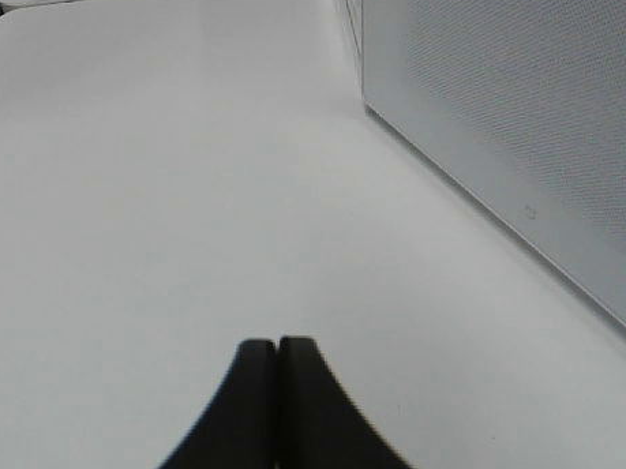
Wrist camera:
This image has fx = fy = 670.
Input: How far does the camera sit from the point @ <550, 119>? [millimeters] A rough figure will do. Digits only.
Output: 368
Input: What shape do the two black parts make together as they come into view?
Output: Together they taper towards the top, like a wedge with a blunt tip.
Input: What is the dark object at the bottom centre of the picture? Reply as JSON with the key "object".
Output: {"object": "gripper fingers"}
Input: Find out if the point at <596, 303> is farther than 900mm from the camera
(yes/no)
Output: no
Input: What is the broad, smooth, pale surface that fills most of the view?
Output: It looks like a white tabletop or a similar flat work surface.
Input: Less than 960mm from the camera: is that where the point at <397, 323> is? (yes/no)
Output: yes
